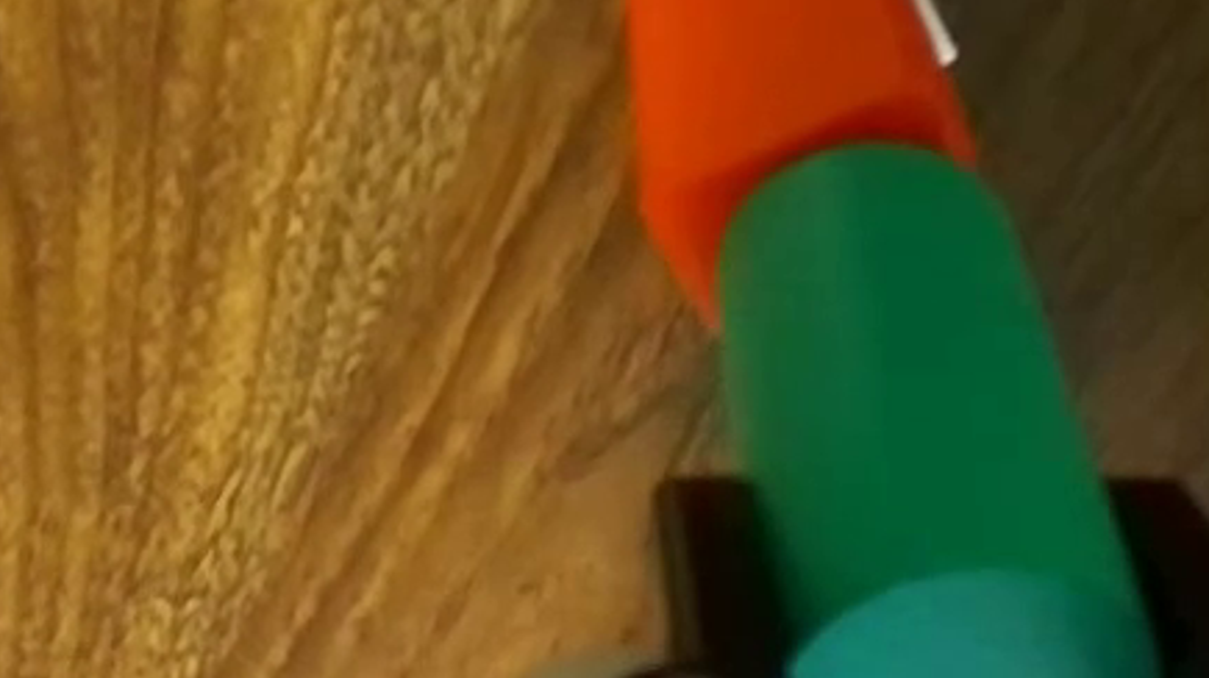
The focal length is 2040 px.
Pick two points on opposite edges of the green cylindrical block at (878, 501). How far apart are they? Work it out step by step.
Real span ≈ 2.5 cm
Edges: (769, 537), (1081, 436)
Apparent span = √((1081 - 769)² + (537 - 436)²) = 328 px
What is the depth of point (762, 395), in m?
0.165
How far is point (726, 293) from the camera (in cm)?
18.3
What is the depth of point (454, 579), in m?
0.336
